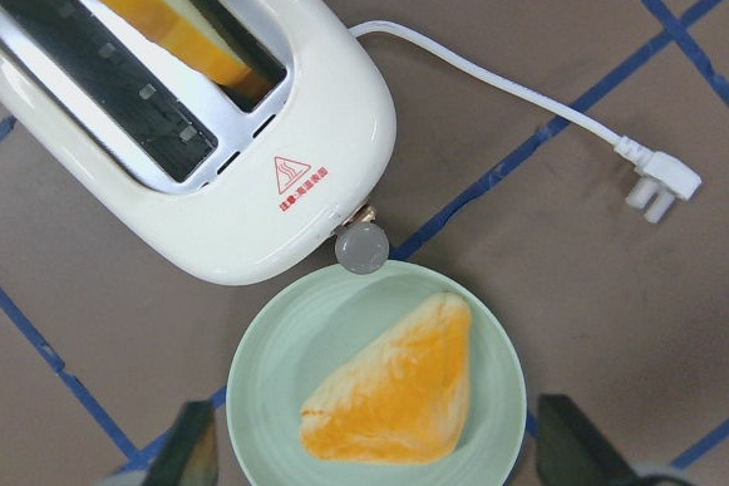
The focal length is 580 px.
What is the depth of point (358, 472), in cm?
40.7
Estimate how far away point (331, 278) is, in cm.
38.9
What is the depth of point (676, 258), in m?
0.391
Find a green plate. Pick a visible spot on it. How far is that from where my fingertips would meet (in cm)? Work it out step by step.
Where the fingertips would meet: at (372, 415), depth ≈ 16.0 cm
Green plate: at (334, 310), depth ≈ 40.2 cm
Forward = object depth - fingertip depth = 40.2 - 16.0 = 24.2 cm
Right of the fingertips ≈ -0.9 cm
Down from the fingertips ≈ 1.5 cm
Total distance = √(forward² + right² + down²) = √(24.2² + (-0.9)² + 1.5²) = 24.3 cm
